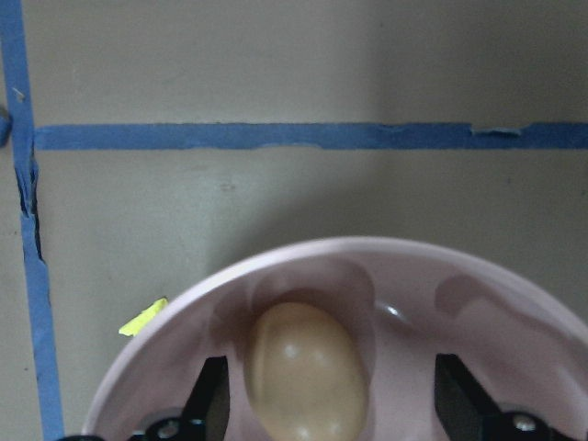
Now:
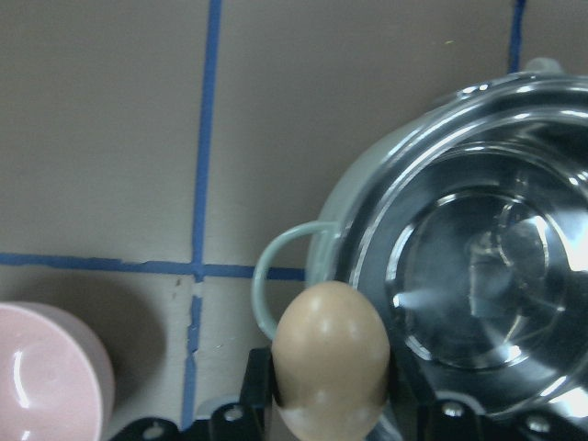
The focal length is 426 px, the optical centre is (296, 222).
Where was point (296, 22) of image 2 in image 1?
out of view
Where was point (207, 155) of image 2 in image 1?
out of view
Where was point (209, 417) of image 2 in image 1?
on the gripper
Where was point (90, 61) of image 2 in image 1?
out of view
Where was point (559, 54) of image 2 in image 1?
out of view
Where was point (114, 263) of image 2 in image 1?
[456, 132]
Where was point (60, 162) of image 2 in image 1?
out of view
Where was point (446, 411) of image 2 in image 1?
on the gripper
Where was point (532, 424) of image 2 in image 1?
on the gripper
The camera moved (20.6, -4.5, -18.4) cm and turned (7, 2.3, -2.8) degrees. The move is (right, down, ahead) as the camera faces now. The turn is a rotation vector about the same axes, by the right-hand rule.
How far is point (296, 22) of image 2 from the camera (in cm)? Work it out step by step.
Match in image 1: out of view, so can't triangulate
Depth ≈ 34.3 cm
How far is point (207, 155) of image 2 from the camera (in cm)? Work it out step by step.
Match in image 1: out of view, so can't triangulate
Depth ≈ 34.8 cm
